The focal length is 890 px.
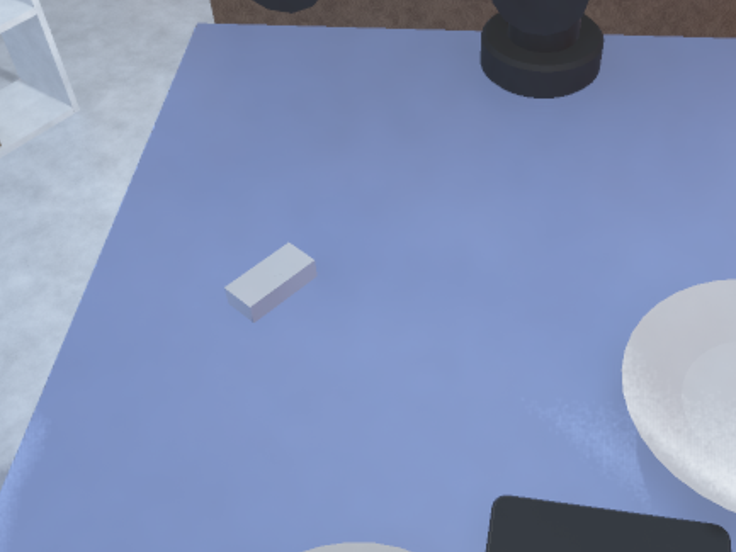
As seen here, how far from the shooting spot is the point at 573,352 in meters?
0.605

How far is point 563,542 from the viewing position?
49.9cm

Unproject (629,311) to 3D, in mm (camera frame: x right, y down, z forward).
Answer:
(190, 26, 627)

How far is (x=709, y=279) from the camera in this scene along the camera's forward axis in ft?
2.111

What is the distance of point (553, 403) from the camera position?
0.577 metres

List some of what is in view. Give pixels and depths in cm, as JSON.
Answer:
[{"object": "block", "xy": [271, 282], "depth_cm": 64.5}]

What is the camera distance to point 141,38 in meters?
2.120

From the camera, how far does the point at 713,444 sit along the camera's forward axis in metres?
0.542

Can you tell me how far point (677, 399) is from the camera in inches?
22.24

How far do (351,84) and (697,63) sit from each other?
33.0cm

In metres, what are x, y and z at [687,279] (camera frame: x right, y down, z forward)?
(0.239, 0.002, 0.645)

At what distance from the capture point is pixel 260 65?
2.840 ft
